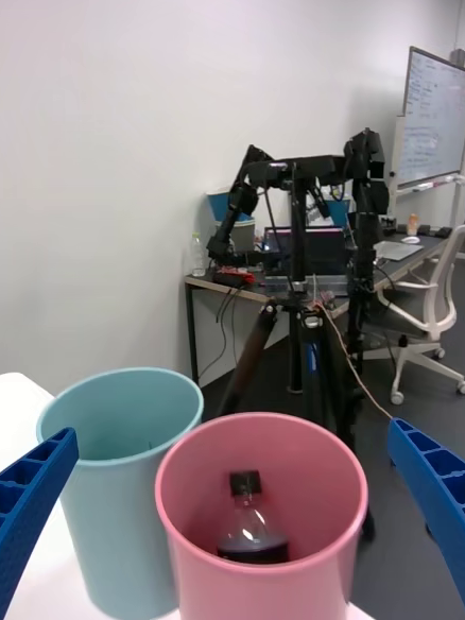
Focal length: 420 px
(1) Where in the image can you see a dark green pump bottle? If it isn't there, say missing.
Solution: missing
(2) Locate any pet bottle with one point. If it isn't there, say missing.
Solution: (251, 528)
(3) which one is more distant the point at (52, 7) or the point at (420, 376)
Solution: the point at (420, 376)
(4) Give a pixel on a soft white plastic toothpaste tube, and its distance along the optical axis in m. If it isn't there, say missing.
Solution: missing
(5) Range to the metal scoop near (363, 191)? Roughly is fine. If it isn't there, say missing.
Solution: missing
